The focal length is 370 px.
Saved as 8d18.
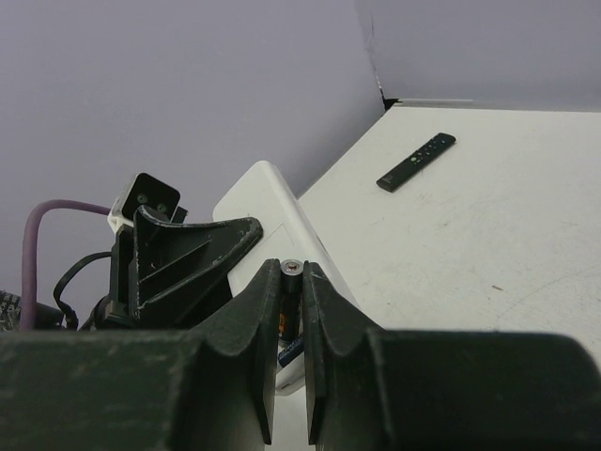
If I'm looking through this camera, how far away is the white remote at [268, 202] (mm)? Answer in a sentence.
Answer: Its depth is about 202 millimetres.
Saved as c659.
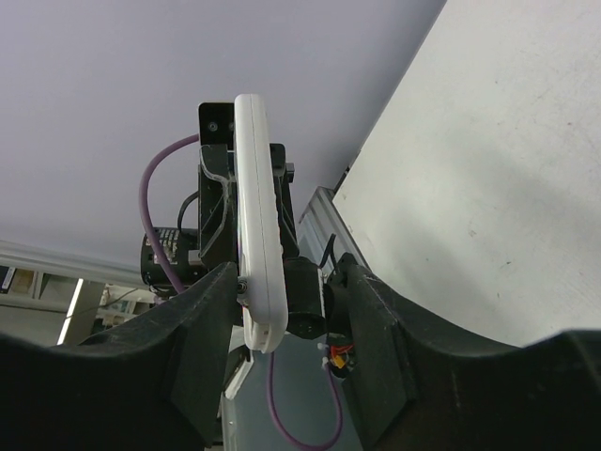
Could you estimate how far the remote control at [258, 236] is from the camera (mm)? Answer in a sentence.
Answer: That's 151 millimetres.
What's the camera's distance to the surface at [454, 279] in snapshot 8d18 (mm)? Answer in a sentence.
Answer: I'd estimate 441 millimetres.
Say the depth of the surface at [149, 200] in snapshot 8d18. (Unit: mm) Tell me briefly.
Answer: 301 millimetres from the camera.
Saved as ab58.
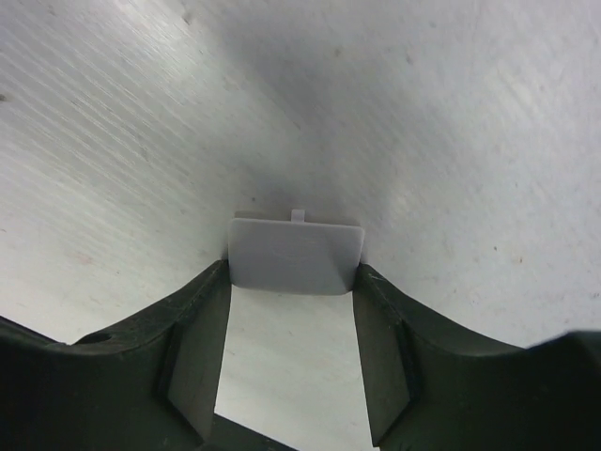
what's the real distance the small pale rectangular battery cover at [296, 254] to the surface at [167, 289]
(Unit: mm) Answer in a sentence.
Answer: I get 65 millimetres.
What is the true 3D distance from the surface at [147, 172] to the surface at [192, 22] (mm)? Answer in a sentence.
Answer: The distance is about 51 millimetres.
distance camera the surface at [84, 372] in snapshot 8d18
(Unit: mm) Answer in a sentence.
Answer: I'd estimate 31 millimetres.
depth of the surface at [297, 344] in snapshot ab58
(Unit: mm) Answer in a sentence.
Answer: It's 182 millimetres away.
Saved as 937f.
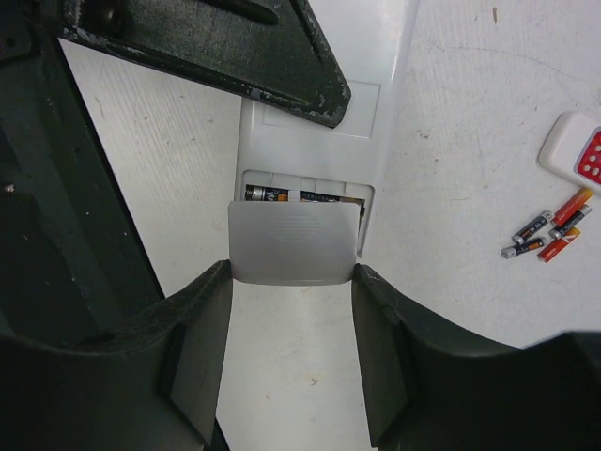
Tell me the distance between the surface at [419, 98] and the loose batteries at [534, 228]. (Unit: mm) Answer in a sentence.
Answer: It's about 171 millimetres.
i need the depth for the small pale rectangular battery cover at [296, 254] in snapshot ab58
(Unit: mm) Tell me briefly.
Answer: About 135 millimetres from the camera.
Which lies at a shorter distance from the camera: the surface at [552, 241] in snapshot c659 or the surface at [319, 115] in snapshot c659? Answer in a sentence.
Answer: The surface at [552, 241] in snapshot c659 is nearer.
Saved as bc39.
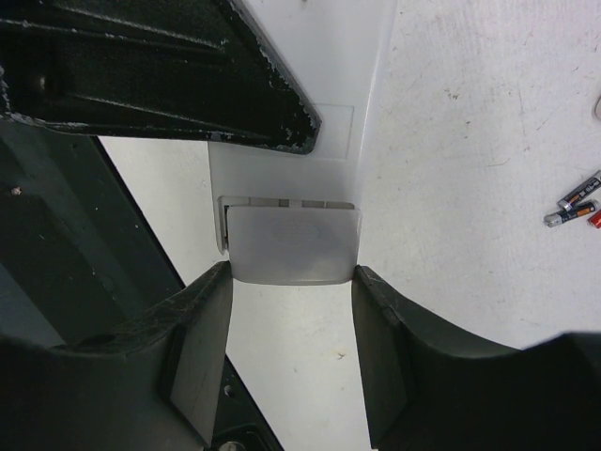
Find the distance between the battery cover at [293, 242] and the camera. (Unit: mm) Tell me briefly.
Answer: Around 136 millimetres.
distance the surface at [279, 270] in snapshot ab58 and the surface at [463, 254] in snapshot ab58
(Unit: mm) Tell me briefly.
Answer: Roughly 71 millimetres.
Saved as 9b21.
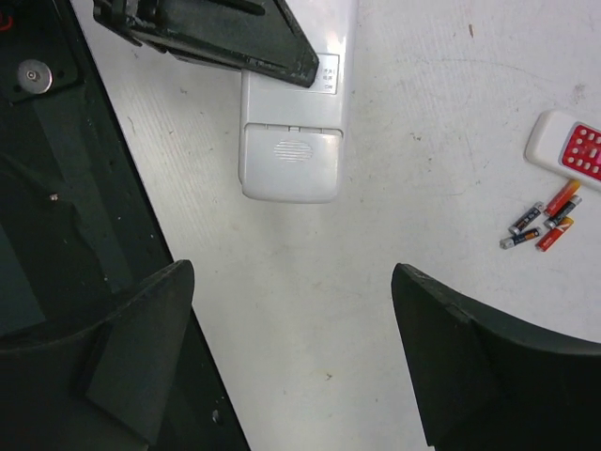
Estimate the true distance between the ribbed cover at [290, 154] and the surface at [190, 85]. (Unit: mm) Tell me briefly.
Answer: About 211 millimetres, straight-line.
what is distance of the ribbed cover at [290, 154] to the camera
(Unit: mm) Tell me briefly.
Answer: Looks like 181 millimetres.
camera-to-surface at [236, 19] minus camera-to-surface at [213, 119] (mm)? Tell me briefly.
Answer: Something like -191 millimetres.
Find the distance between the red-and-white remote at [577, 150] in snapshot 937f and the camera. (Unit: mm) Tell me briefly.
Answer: Looks like 329 millimetres.
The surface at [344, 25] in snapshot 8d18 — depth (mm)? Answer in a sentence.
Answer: I'd estimate 747 millimetres.
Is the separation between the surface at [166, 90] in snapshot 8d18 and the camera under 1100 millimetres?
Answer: yes
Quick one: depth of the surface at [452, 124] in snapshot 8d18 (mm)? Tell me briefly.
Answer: Looks like 673 millimetres.
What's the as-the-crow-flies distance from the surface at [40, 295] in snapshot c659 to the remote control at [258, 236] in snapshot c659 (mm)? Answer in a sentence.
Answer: It's about 2701 millimetres.
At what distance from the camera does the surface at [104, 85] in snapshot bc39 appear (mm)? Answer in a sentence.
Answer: I'd say 82 millimetres.
